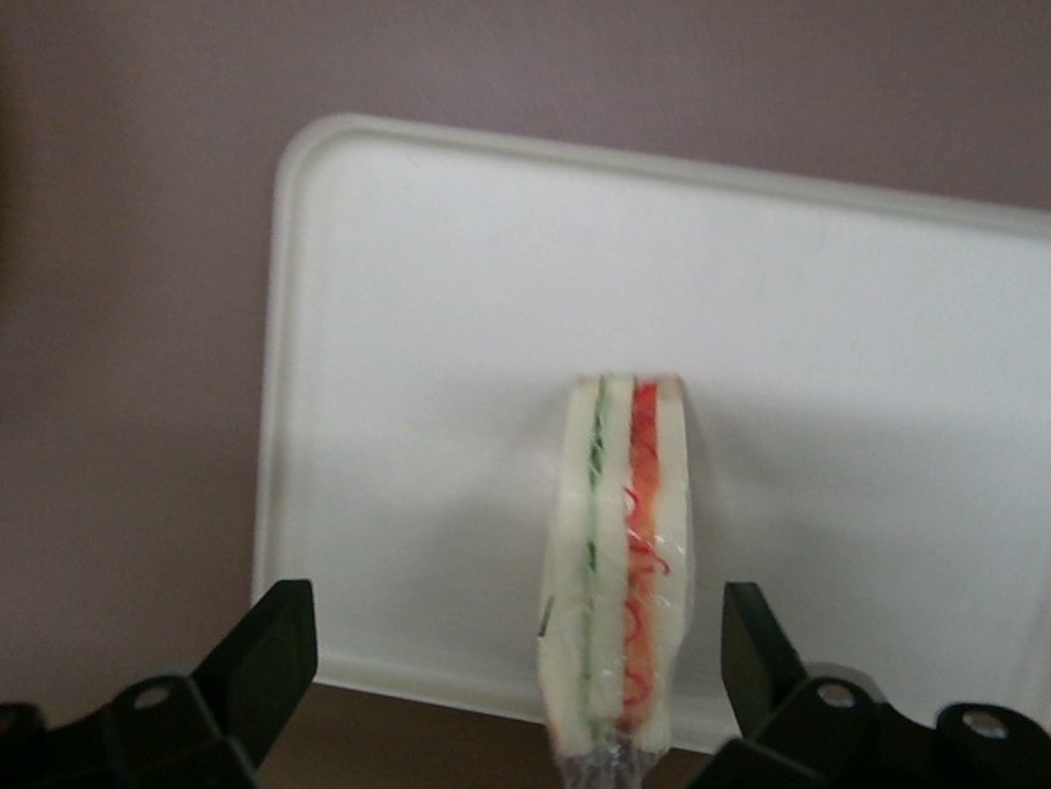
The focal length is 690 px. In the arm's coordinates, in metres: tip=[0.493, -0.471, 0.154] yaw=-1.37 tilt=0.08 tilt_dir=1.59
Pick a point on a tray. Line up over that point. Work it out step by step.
Tray: pixel (446, 290)
Going straight down, the gripper lands at: (567, 457)
Error right in the image ≈ -0.055 m
Error up in the image ≈ 0.065 m
Image right, in the arm's axes = (cos(yaw), sin(yaw)) = (cos(-1.37), sin(-1.37)) = (0.199, -0.980)
Image up, in the arm's axes = (-sin(yaw), cos(yaw)) = (0.980, 0.199)
Move = error right × image right + error up × image up = -0.055 × (0.199, -0.980) + 0.065 × (0.980, 0.199) = (0.053, 0.067) m
Goal = tip + move = (0.493, -0.471) + (0.053, 0.067) = (0.546, -0.404) m
Length of the move = √(0.053² + 0.067²) = 0.085 m
Lined up before moving (within 0.02 m)? 0.085 ≥ 0.02, so no
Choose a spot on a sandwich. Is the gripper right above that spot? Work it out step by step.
Sandwich: pixel (616, 584)
Going straight down, the gripper lands at: (567, 457)
Error right in the image ≈ 0.020 m
Error up in the image ≈ -0.041 m
Image right, in the arm's axes = (cos(yaw), sin(yaw)) = (cos(-1.37), sin(-1.37)) = (0.199, -0.980)
Image up, in the arm's axes = (-sin(yaw), cos(yaw)) = (0.980, 0.199)
Move = error right × image right + error up × image up = 0.020 × (0.199, -0.980) + (-0.041) × (0.980, 0.199) = (-0.036, -0.028) m
Goal = tip + move = (0.493, -0.471) + (-0.036, -0.028) = (0.457, -0.499) m
Length of the move = √((-0.036)² + (-0.028)²) = 0.046 m
Lined up (within 0.02 m)? 0.046 ≥ 0.02, so no
